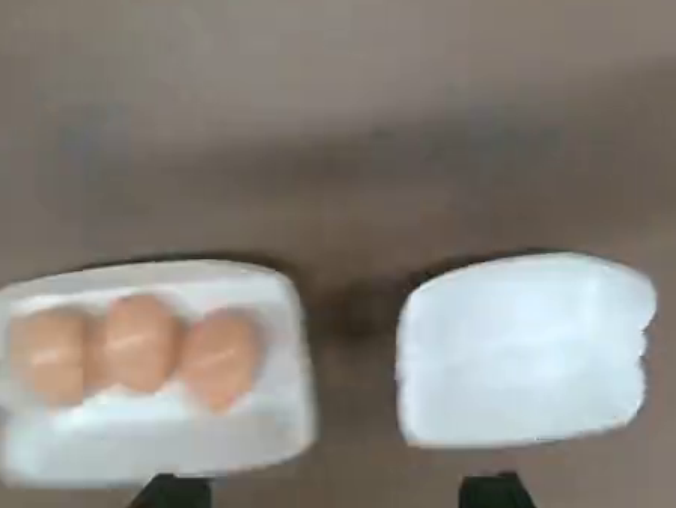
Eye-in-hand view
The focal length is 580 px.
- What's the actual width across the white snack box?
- About 14.6 centimeters
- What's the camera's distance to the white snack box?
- About 33.8 centimeters
